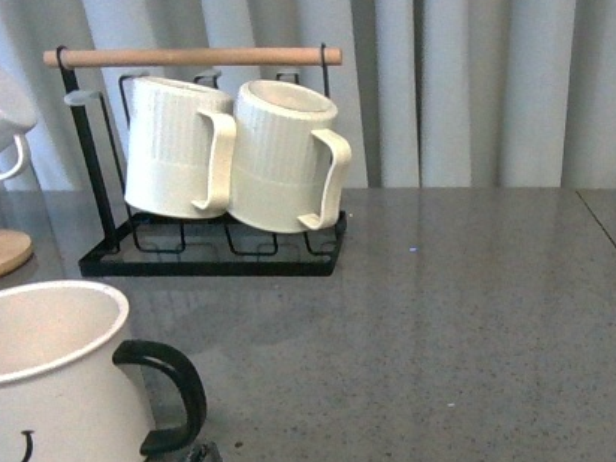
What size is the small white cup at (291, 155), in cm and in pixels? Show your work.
Real size ≈ 11.7 cm
Edges: (285, 231), (297, 85)
Apparent size = √((297 − 285)² + (231 − 85)²) = 146 px
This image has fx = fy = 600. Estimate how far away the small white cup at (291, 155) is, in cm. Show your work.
Distance from the camera = focal length × real size ÷ apparent size = 600 × 11.7 ÷ 146 = 48.1 cm
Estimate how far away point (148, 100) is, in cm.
44.6
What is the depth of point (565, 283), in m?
0.507
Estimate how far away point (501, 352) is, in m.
0.417
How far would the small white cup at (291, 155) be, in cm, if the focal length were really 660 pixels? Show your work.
Distance from the camera = focal length × real size ÷ apparent size = 660 × 11.7 ÷ 146 = 52.9 cm
